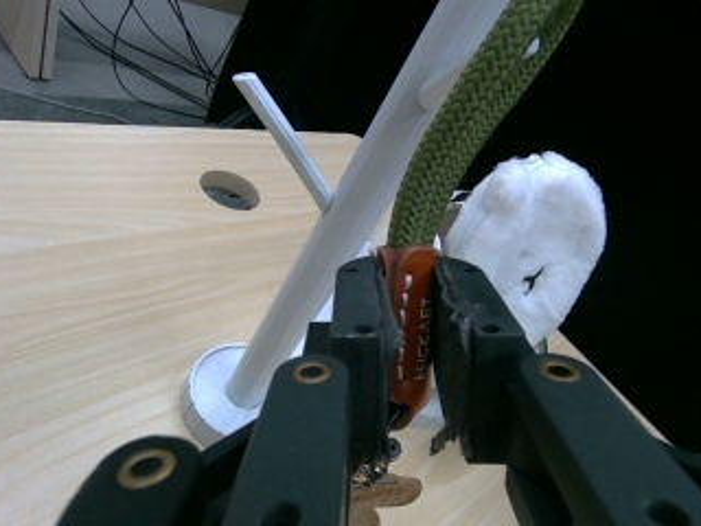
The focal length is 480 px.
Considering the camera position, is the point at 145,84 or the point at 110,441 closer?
the point at 110,441

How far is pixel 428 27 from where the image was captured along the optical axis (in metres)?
0.14

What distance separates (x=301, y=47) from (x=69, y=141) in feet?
3.58

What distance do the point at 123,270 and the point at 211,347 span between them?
7.0cm

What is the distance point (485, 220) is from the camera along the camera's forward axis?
0.24 m

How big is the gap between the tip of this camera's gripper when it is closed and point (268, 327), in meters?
0.11

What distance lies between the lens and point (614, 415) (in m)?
0.06

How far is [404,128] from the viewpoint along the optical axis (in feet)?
0.49

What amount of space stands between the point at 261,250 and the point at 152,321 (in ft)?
0.34

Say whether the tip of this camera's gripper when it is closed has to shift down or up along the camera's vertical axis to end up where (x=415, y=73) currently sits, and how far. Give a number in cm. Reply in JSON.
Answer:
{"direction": "up", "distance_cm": 6.5}

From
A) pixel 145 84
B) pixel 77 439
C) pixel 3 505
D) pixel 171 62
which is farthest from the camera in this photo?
pixel 171 62

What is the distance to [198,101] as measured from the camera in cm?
170.0

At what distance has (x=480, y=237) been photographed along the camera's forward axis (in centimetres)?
24.3

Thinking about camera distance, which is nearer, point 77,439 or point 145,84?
point 77,439

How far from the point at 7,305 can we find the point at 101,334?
4.4 centimetres

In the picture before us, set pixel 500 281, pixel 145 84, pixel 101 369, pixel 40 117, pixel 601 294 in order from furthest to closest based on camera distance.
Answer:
pixel 145 84
pixel 40 117
pixel 601 294
pixel 500 281
pixel 101 369

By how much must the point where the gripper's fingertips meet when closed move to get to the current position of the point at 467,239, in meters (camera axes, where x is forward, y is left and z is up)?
(0.132, -0.047, 0.019)

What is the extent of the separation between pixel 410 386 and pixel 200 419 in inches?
6.38

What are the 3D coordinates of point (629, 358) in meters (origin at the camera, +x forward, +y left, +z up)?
(0.839, -0.507, -0.173)

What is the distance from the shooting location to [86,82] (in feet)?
4.88

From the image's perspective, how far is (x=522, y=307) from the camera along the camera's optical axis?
297 mm

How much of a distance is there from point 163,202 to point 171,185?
0.081ft

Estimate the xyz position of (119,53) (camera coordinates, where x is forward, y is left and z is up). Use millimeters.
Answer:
(1677, 803, 729)

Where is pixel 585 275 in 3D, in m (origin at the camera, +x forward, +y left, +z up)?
(0.300, -0.152, -0.008)

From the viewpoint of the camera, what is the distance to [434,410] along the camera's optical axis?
298 millimetres

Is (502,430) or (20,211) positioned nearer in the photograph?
(502,430)

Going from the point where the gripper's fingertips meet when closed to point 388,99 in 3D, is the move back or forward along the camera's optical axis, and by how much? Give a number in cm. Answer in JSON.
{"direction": "forward", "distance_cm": 3.8}
